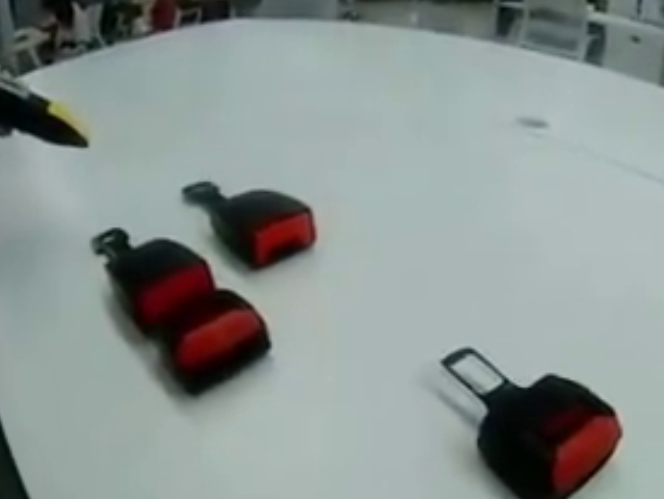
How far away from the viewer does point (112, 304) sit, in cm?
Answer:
33.8 cm
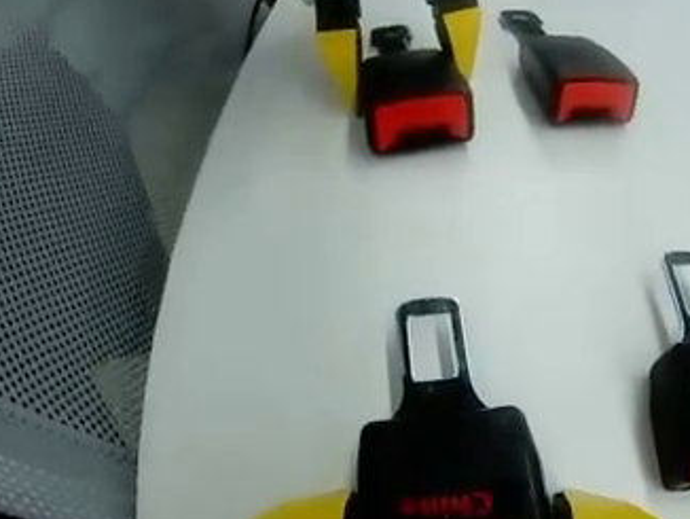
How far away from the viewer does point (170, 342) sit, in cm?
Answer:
17.8 cm
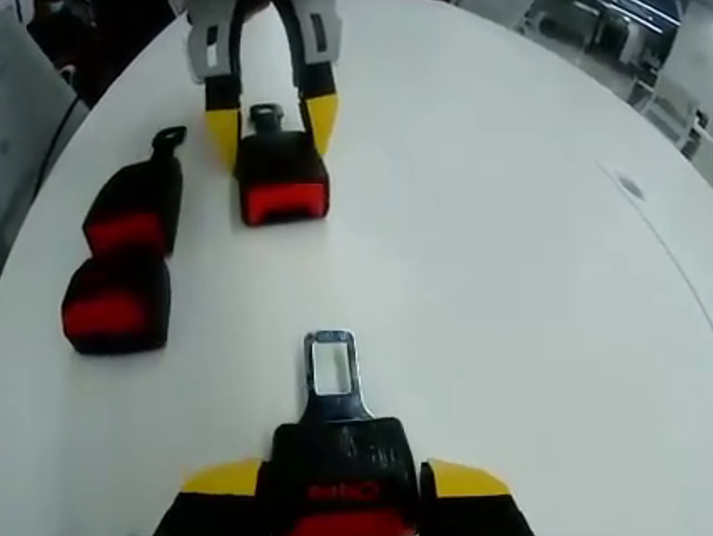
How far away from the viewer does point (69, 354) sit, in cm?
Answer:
13.4 cm
